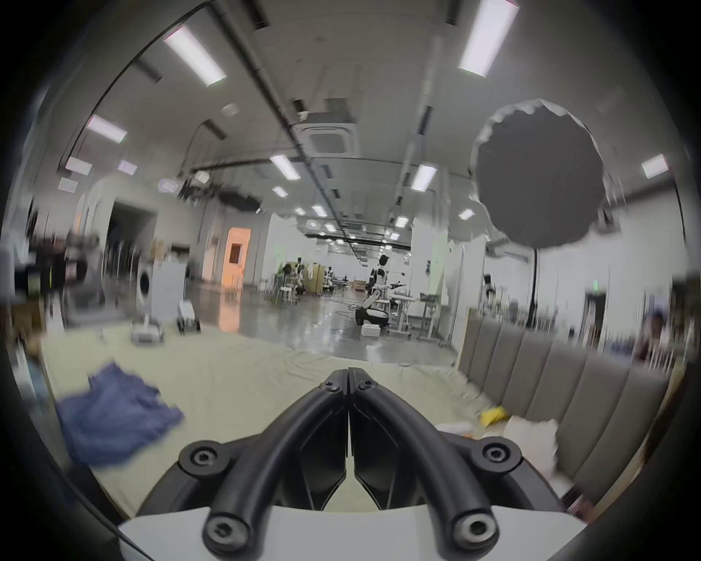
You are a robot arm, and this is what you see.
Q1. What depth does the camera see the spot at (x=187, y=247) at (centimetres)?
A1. The camera is 605.6 cm from the spot at (x=187, y=247).

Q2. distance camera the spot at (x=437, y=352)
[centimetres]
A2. 300.3 cm.

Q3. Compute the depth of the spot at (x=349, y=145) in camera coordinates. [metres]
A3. Maybe 3.200 m.

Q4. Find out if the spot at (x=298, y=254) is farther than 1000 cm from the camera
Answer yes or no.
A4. No

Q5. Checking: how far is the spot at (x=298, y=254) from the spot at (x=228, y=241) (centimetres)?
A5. 283.9 cm or so.

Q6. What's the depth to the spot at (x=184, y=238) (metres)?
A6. Estimated at 5.982 m.

